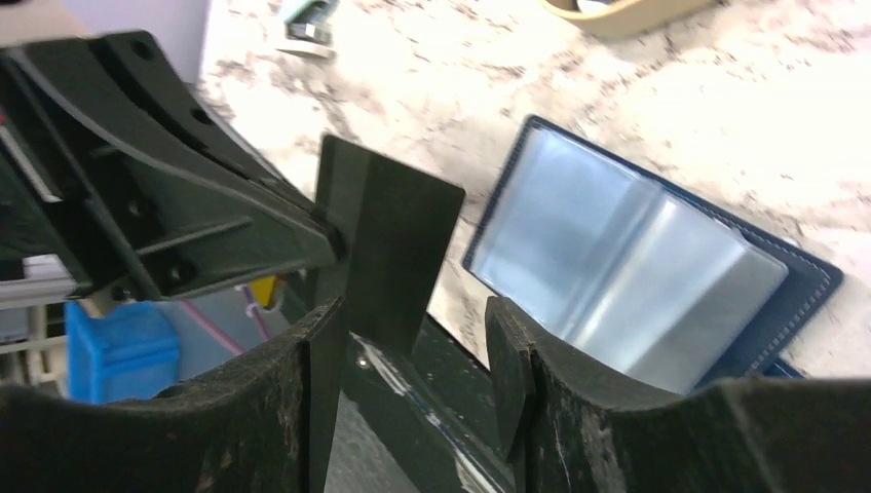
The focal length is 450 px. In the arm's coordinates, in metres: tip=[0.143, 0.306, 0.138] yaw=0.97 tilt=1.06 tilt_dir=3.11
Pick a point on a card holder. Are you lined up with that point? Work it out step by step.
Card holder: at (799, 281)
Going straight down, the gripper lands at: (575, 275)
Error right in the picture ≈ 0.092 m
Error up in the picture ≈ 0.004 m
Picture right, in the arm's axes = (cos(yaw), sin(yaw)) = (cos(0.97), sin(0.97)) = (0.565, 0.825)
Picture up, in the arm's axes = (-sin(yaw), cos(yaw)) = (-0.825, 0.565)
Move = error right · picture right + error up · picture up = 0.092 · (0.565, 0.825) + 0.004 · (-0.825, 0.565) = (0.049, 0.078) m
New position = tip + move = (0.143, 0.306) + (0.049, 0.078) = (0.192, 0.384) m
Distance to move = √(0.049² + 0.078²) = 0.092 m
Lined up (within 0.02 m)? 0.092 ≥ 0.02, so no
